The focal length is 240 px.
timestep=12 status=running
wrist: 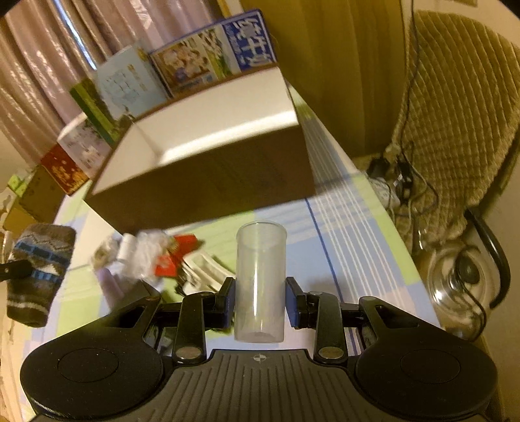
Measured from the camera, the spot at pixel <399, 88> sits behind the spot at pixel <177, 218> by 32 centimetres.
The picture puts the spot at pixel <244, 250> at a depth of 13 centimetres.
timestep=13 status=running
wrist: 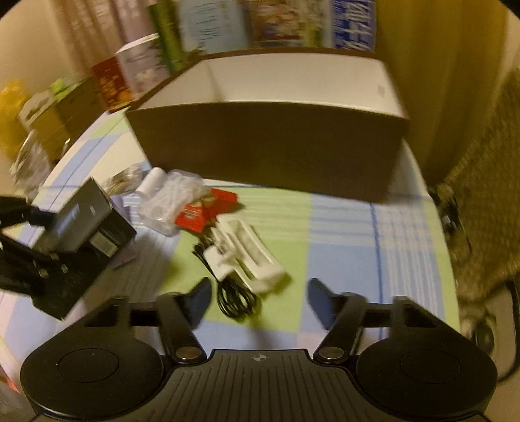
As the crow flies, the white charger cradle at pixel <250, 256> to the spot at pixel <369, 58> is 38 centimetres.
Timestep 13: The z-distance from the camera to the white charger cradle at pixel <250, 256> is 23 centimetres.
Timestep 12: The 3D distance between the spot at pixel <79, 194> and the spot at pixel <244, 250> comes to 73 centimetres.
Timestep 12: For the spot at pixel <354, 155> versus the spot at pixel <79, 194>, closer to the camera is the spot at pixel <79, 194>.
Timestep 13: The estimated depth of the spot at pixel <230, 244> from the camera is 22 centimetres.
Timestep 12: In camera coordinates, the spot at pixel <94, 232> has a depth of 46 centimetres.
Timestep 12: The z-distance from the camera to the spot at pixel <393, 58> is 58 centimetres.
